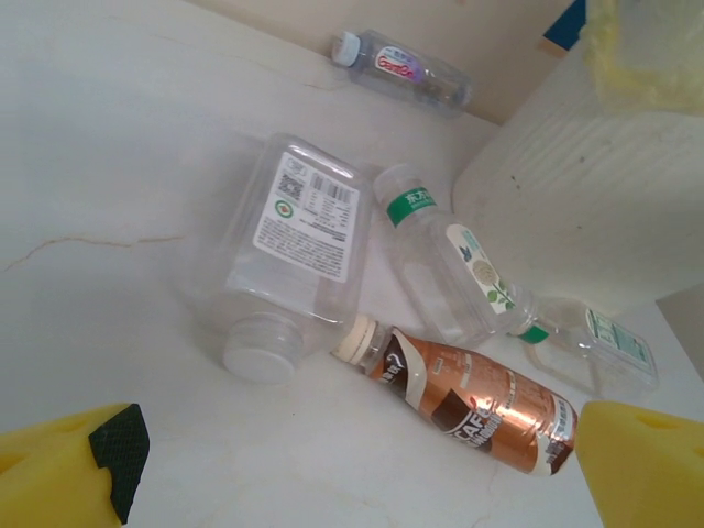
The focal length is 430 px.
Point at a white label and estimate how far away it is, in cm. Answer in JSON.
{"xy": [309, 215], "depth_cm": 27.4}
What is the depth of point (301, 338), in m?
0.236
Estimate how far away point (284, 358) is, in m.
0.219
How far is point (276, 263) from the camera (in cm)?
23.9
